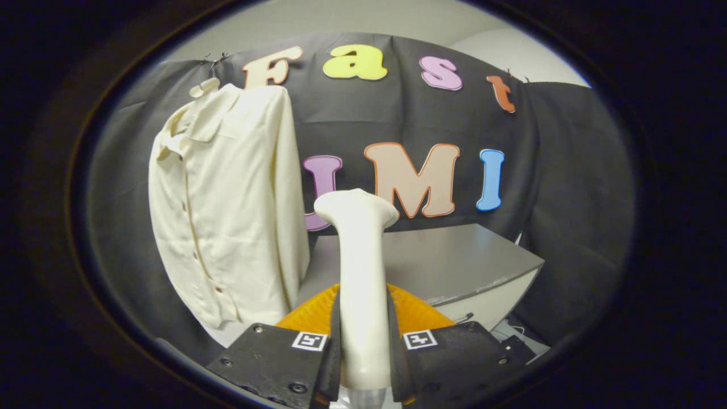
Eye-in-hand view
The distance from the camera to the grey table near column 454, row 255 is 387 mm.
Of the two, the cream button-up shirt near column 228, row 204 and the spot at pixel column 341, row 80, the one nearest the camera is the cream button-up shirt near column 228, row 204.
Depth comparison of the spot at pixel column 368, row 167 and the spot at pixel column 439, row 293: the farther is the spot at pixel column 368, row 167.
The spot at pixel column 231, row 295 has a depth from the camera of 245 mm.
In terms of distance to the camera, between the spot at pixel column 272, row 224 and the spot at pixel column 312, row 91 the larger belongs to the spot at pixel column 312, row 91.
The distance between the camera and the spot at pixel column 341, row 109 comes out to 524 mm.
